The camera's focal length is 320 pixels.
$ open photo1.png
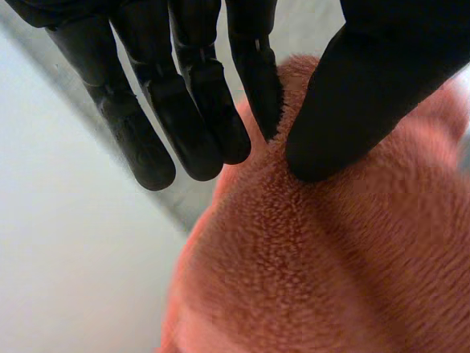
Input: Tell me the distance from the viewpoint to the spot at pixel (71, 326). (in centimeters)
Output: 37.5 cm
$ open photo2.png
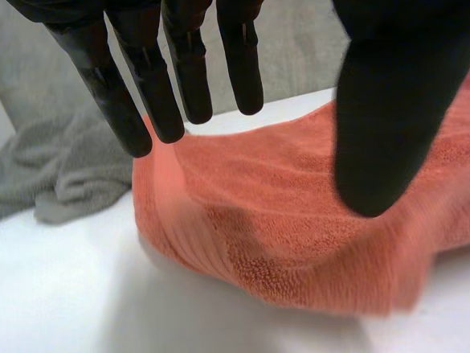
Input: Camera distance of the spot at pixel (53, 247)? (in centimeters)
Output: 28.4 cm
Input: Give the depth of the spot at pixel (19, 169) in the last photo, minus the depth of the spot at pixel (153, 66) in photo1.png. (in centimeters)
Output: 29.4 cm
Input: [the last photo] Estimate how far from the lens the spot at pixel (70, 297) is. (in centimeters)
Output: 21.8 cm
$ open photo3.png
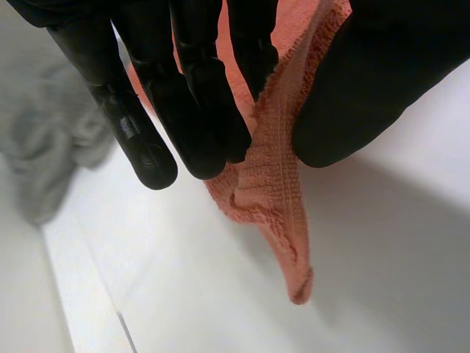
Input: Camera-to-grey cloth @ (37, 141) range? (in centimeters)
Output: 47.5 cm
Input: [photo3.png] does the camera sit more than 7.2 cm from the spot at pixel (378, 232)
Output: yes
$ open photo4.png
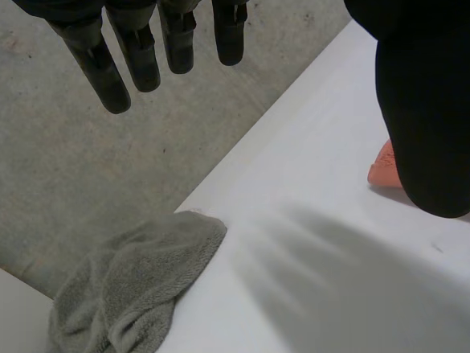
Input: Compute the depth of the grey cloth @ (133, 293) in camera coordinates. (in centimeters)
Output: 34.0 cm
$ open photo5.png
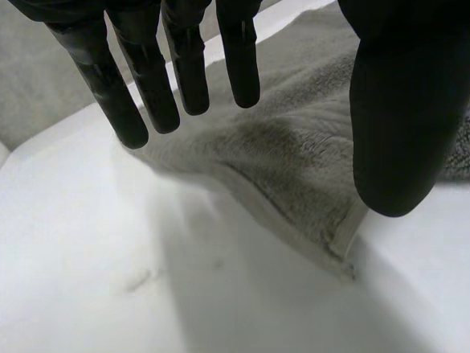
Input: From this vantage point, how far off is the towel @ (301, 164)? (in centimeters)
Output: 20.7 cm
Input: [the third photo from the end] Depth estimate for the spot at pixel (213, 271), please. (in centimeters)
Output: 23.6 cm
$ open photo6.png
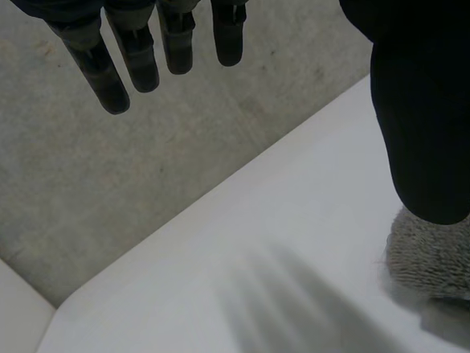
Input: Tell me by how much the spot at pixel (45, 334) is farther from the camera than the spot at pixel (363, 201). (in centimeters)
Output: 23.5 cm
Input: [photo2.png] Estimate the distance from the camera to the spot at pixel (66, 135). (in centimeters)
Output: 42.0 cm
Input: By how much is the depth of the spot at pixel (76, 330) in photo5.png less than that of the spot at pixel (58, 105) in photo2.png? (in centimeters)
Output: 43.3 cm
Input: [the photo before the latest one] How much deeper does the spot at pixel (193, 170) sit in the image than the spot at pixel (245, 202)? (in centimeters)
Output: 5.7 cm
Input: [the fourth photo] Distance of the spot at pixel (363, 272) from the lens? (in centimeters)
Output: 19.7 cm
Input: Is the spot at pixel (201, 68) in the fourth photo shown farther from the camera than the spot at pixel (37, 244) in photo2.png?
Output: yes
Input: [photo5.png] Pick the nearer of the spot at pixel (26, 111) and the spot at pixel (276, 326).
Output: the spot at pixel (276, 326)
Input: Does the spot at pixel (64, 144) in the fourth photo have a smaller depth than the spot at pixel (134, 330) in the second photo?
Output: no
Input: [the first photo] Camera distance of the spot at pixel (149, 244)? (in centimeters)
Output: 45.4 cm
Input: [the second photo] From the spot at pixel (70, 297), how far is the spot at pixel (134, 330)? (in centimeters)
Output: 6.8 cm
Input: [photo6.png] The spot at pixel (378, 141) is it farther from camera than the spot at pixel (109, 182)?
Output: no
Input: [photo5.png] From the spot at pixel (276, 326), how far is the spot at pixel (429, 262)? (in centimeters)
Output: 7.0 cm
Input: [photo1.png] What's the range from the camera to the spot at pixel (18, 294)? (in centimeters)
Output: 36.1 cm
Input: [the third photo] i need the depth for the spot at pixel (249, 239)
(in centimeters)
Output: 22.5 cm
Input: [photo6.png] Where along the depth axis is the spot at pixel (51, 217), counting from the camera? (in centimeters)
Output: 64.3 cm
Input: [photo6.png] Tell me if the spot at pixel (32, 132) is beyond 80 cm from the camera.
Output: no
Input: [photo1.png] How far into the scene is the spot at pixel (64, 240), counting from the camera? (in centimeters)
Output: 40.5 cm
